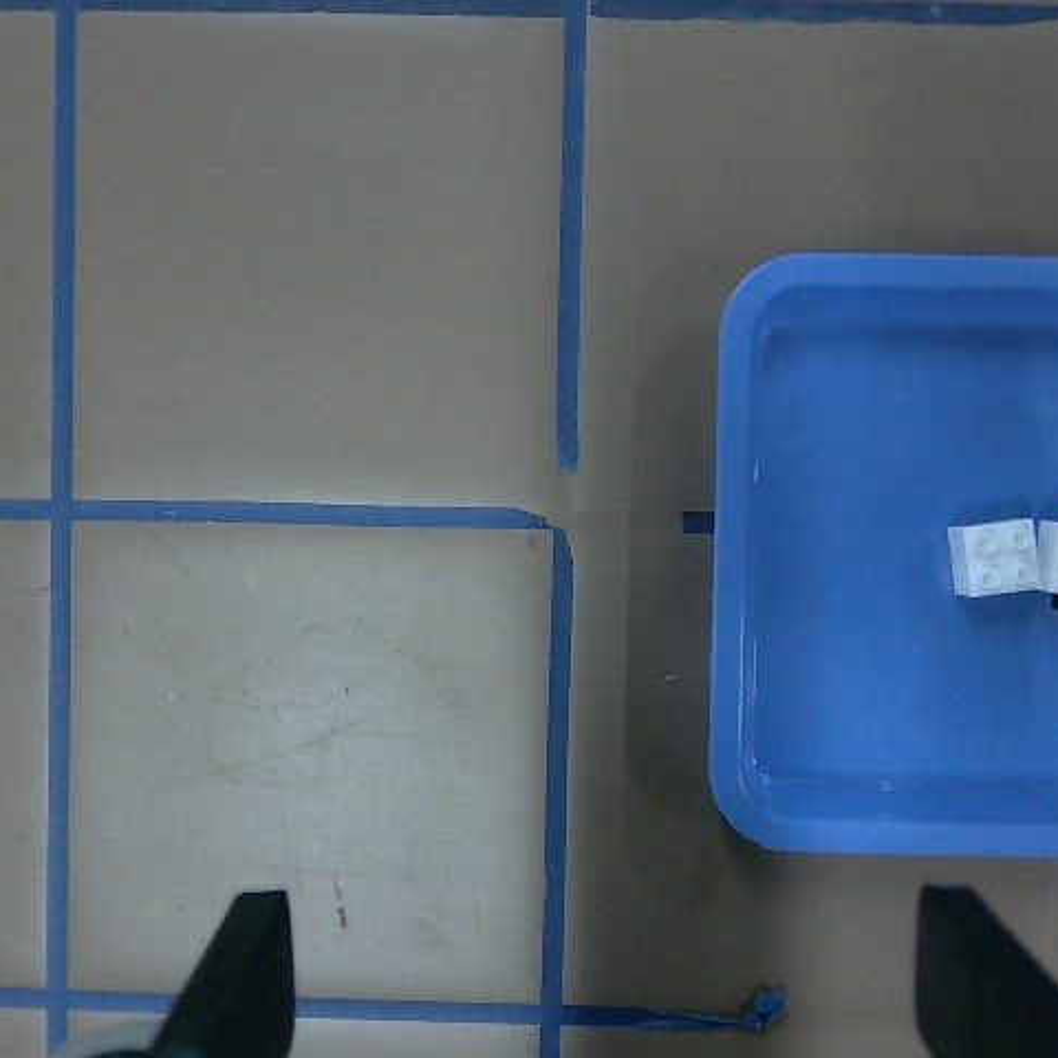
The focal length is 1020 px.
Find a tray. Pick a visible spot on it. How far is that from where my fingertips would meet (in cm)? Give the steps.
Where the fingertips would meet: at (609, 899), depth ≈ 16.0 cm
Tray: at (909, 397), depth ≈ 47.9 cm
Ahead = object depth - fingertip depth = 47.9 - 16.0 = 31.9 cm
Right of the fingertips ≈ 16.5 cm
Down from the fingertips ≈ -12.1 cm
Total distance = sqrt(ahead^2 + right^2 + down^2) = sqrt(31.9^2 + 16.5^2 + (-12.1)^2) = 37.9 cm
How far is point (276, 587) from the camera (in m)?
0.491
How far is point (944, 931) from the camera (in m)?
0.136
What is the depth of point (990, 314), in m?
0.472
